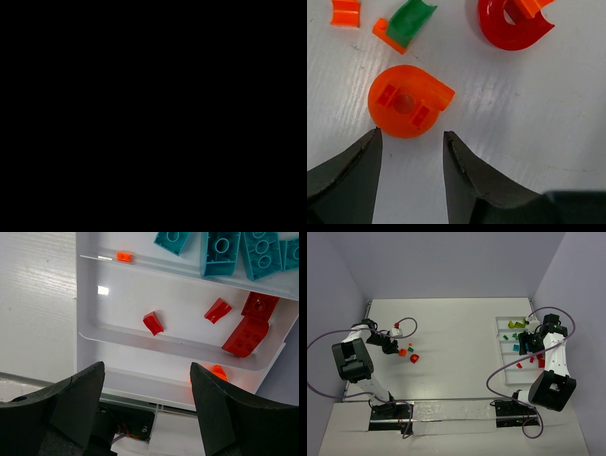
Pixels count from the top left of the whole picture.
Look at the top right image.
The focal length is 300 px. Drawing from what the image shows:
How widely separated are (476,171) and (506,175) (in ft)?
0.391

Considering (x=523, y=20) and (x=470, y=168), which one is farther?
(x=523, y=20)

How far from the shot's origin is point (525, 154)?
21.0 centimetres

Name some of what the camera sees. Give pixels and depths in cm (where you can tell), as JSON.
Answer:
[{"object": "round orange brick", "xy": [408, 102], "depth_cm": 18.2}, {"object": "red ring-shaped brick", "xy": [513, 15]}]

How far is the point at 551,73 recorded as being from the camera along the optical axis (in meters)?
0.203

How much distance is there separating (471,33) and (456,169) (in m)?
0.115

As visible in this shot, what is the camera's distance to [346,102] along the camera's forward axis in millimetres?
185

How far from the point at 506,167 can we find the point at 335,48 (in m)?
0.137

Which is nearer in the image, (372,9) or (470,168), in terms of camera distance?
(470,168)

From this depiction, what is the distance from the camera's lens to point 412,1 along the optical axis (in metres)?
0.170

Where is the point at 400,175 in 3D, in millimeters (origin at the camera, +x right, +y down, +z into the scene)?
(-38, 43, 198)

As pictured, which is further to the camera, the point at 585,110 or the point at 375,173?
the point at 585,110

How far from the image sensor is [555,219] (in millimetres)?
36

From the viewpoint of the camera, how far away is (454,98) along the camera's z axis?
19.5cm

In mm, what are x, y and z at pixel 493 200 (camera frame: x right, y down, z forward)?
(8, 21, 71)

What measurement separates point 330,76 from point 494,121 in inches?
4.36

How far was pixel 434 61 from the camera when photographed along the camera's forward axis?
0.621ft

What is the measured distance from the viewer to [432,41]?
0.614 ft
